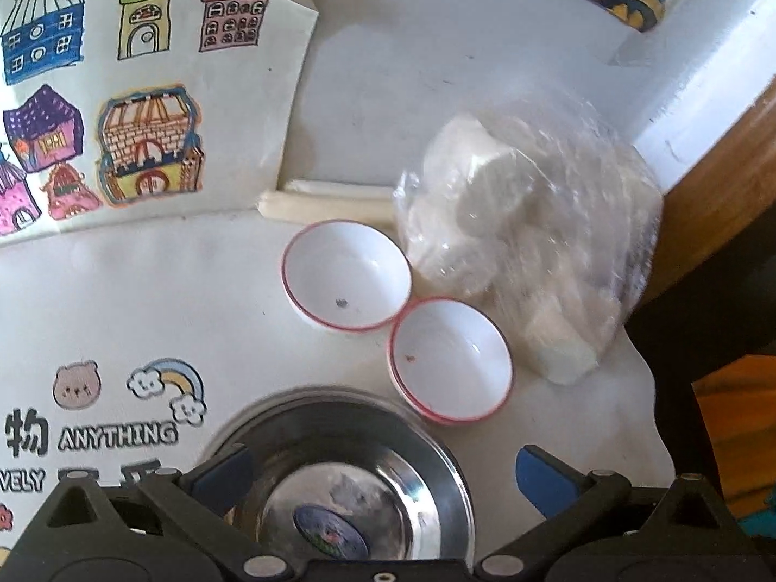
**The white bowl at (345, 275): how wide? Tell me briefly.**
I'd say 8.8 centimeters.

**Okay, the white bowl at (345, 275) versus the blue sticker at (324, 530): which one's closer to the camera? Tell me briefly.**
That would be the blue sticker.

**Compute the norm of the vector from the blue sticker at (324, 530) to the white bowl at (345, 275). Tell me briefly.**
Somewhere around 17.2 centimeters.

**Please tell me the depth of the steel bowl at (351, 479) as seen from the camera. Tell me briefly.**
Around 23.6 centimeters.

